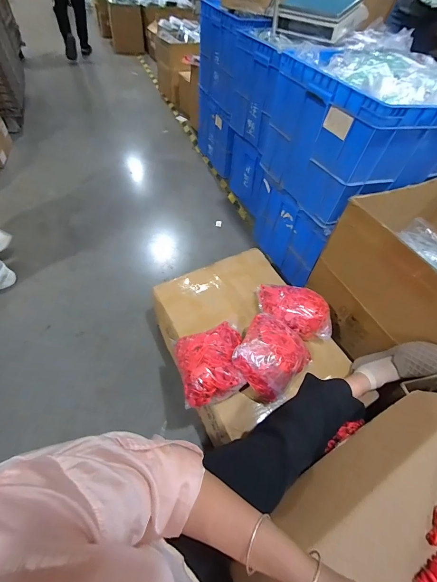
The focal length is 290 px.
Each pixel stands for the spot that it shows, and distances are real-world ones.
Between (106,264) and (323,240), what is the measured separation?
92.2 cm

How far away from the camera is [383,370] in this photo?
80.4 centimetres

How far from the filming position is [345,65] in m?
0.940

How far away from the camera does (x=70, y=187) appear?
5.424ft

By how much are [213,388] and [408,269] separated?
64.5 cm

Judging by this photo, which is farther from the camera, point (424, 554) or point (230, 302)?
point (230, 302)

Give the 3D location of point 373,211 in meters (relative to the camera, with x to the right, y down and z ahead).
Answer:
(0.504, -0.261, 0.934)

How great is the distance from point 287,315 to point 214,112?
1487mm

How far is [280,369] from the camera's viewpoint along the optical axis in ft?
2.357

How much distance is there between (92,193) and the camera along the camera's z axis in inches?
68.98

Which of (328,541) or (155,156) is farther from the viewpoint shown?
(155,156)

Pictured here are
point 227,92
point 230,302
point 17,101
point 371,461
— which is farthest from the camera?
point 17,101

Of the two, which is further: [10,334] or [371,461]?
[10,334]

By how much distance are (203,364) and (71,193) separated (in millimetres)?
1454

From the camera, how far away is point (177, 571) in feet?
1.400

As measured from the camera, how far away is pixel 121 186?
1953 mm

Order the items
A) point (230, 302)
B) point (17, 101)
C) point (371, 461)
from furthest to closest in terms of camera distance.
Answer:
point (17, 101) → point (230, 302) → point (371, 461)

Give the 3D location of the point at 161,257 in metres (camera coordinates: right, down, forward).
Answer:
(-0.334, -0.197, 1.688)

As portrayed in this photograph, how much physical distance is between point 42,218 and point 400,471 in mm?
1845

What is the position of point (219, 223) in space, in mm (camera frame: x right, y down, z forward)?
(4, -380, 1608)

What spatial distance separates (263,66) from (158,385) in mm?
1377

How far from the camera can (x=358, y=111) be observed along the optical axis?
786 millimetres

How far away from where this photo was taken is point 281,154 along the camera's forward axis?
1116mm
